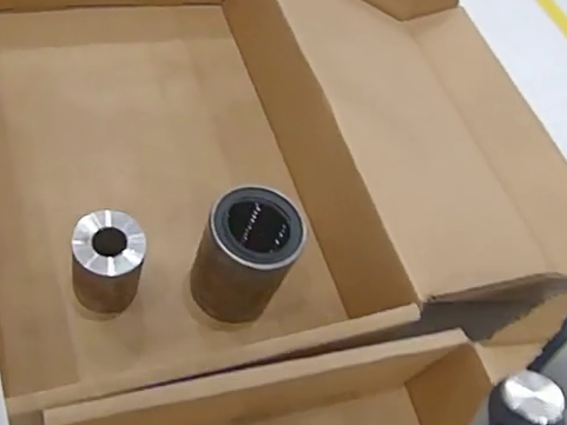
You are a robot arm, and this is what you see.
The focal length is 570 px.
the bushing at (x=107, y=263) longest visible dimension = 59 millimetres
the bushing at (x=107, y=263) est. width = 36 millimetres
the dark sleeve at (x=244, y=270) camera distance = 285 millimetres
the bushing at (x=107, y=263) observed depth = 287 millimetres
the dark sleeve at (x=244, y=270) span = 83 millimetres
